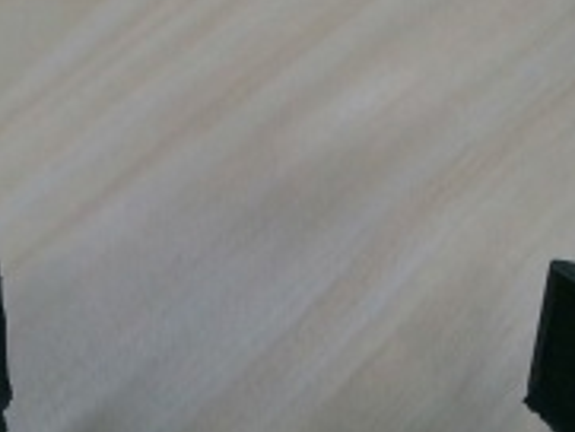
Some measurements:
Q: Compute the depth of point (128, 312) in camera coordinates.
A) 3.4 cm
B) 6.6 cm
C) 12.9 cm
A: C)
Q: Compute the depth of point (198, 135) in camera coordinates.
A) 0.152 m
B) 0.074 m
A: A)
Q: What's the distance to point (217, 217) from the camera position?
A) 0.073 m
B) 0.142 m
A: B)
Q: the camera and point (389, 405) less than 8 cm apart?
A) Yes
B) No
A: B)
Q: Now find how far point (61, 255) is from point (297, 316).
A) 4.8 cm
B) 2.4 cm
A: A)
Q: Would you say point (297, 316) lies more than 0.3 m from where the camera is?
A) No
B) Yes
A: A)
